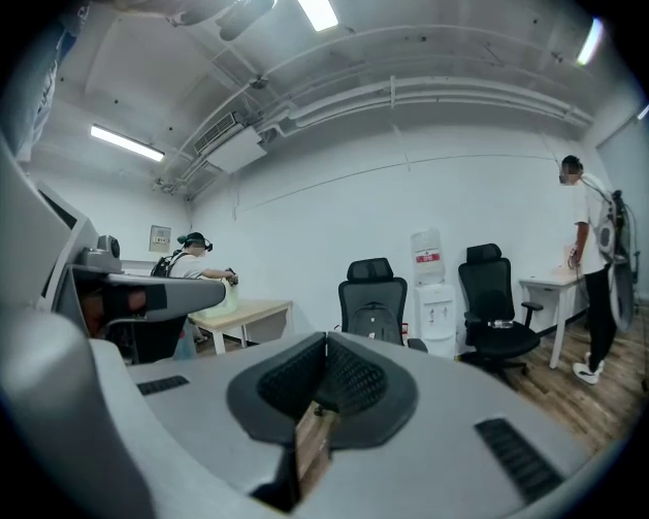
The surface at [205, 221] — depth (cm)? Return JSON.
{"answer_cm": 274.4}

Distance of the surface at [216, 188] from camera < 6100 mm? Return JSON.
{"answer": true}

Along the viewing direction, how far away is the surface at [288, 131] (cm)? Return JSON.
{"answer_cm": 159.8}

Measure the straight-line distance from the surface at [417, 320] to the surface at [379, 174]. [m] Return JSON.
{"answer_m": 1.515}

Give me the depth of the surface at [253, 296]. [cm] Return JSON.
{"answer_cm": 209.6}

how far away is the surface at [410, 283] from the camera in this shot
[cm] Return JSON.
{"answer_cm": 138.7}

